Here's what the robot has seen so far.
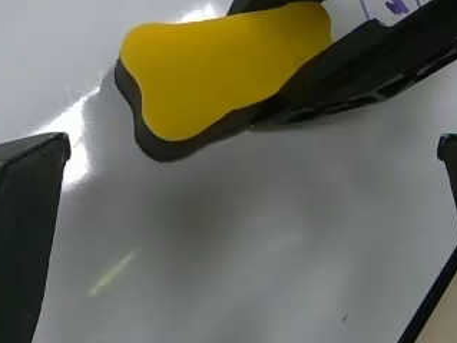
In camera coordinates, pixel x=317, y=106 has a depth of 5.9 inches.
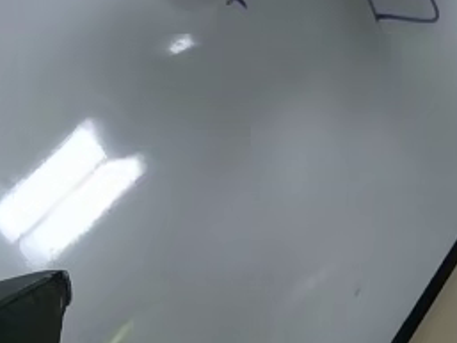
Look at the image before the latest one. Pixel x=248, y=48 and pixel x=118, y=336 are 3.3 inches apart.
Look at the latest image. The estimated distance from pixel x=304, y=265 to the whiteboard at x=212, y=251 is 1.1 inches.
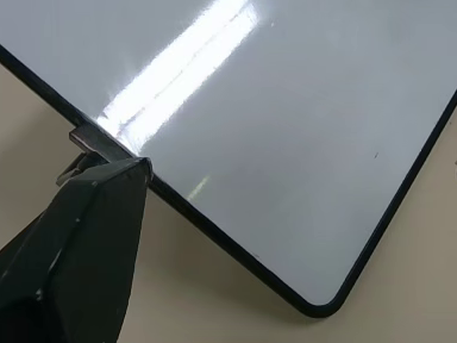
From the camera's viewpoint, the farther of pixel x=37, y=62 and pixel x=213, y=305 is pixel x=213, y=305.
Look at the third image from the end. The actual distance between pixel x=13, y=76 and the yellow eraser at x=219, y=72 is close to 2.2 inches.
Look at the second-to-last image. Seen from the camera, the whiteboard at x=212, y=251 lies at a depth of 7.8 inches.
